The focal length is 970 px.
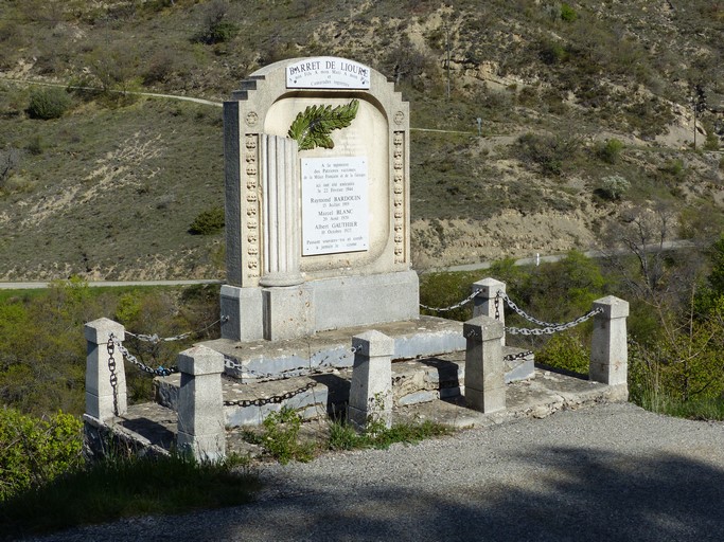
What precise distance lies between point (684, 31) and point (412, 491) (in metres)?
57.7

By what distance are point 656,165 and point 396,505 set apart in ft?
128

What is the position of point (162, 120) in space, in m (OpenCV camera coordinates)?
(-9.31, -7.05, 45.50)

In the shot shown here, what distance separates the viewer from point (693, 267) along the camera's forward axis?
28.0 meters

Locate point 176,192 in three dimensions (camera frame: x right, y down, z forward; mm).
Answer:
(-7218, -3073, 37906)

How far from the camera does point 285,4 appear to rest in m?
61.8

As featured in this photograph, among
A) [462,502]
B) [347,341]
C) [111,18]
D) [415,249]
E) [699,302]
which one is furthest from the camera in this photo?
[111,18]

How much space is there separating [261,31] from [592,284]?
3639 centimetres

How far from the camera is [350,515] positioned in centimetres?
636

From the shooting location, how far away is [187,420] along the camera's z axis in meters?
7.66

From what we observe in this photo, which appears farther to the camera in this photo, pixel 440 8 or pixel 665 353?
pixel 440 8

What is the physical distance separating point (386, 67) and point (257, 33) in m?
11.4

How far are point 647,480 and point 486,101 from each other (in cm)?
4339

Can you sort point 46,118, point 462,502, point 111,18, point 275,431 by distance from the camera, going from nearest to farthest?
point 462,502, point 275,431, point 46,118, point 111,18

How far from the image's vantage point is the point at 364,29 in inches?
2101

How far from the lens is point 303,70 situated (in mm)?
10570

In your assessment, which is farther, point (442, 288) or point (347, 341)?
point (442, 288)

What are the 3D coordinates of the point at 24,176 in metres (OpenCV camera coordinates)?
(-14.56, -4.10, 42.09)

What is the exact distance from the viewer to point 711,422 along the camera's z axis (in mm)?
9125

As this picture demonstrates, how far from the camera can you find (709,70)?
179 feet

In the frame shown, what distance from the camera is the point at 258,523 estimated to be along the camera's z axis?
20.3 ft

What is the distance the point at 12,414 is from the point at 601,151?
34687 mm

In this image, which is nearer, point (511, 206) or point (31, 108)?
point (511, 206)
